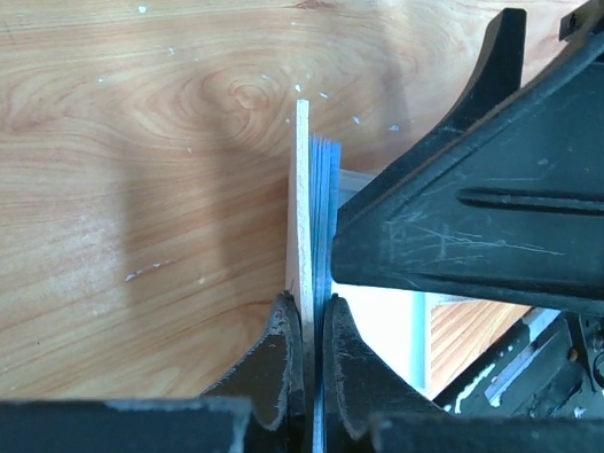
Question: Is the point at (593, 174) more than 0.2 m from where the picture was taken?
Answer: no

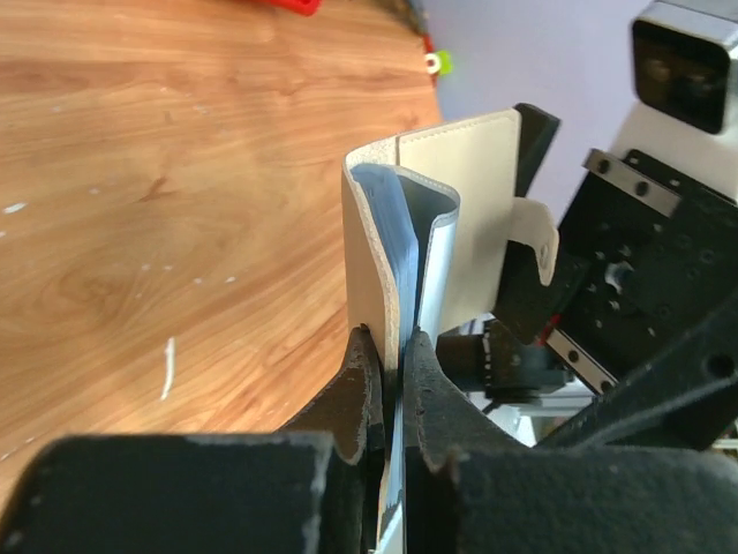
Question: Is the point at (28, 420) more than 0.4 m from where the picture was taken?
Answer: no

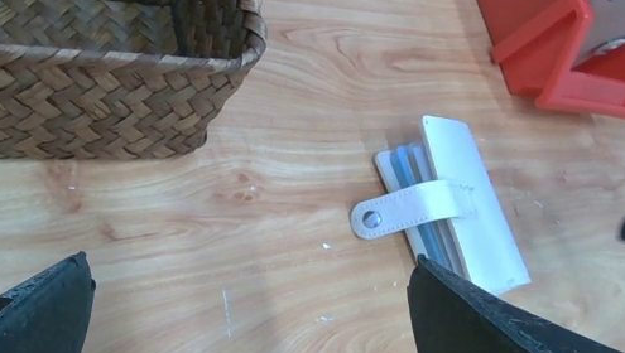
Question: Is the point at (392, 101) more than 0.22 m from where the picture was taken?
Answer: yes

